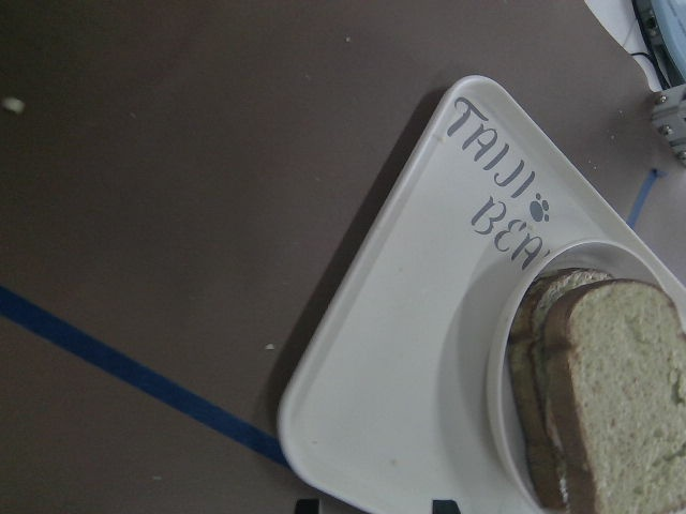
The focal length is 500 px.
1. So how far away from us is the point at (519, 426) in this picture?
It's 12.4 inches away.
2. So how far away from us is the point at (546, 93) in this picture?
It's 14.0 inches away.
3. So how far away from us is the point at (251, 132) in this picture?
It's 9.8 inches away.
